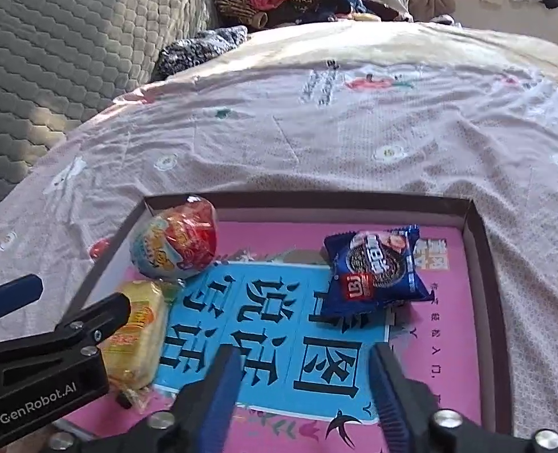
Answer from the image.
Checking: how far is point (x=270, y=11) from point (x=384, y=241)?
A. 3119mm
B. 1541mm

B

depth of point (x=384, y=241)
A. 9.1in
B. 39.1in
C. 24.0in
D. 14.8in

A

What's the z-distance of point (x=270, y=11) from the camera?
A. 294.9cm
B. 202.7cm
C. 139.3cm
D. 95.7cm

C

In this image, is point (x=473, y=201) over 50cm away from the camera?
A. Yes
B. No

B

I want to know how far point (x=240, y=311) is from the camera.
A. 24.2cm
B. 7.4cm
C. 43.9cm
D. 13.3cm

A

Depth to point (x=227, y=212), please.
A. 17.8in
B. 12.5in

B

